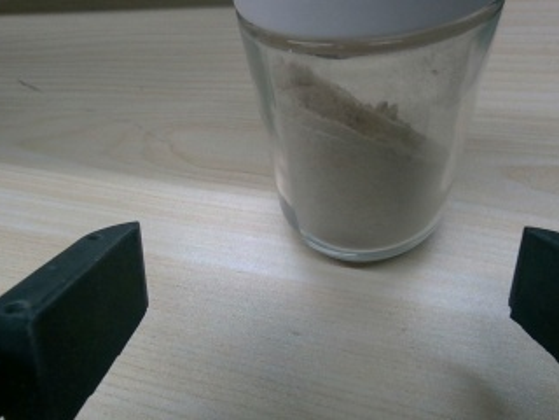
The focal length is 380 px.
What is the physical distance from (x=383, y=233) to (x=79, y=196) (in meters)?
0.132

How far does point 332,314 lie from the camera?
11.7cm

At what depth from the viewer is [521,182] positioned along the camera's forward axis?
136 millimetres

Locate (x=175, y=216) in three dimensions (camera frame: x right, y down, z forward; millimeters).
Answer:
(-41, 2, 153)

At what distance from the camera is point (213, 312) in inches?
4.88

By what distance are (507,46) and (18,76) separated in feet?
0.973

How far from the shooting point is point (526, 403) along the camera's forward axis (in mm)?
94

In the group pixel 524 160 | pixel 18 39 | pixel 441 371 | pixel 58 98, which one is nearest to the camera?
pixel 441 371

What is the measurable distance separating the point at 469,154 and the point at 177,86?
0.154m

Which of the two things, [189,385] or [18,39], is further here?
[18,39]

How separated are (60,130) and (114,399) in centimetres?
15.1

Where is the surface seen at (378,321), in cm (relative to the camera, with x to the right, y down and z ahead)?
(3.0, 3.3, 11.3)

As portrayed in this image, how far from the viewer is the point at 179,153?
6.96 inches

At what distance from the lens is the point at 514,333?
0.343 ft

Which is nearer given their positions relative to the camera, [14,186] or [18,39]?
[14,186]

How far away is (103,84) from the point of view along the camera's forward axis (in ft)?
0.749

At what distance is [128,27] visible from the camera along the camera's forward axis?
0.905 feet
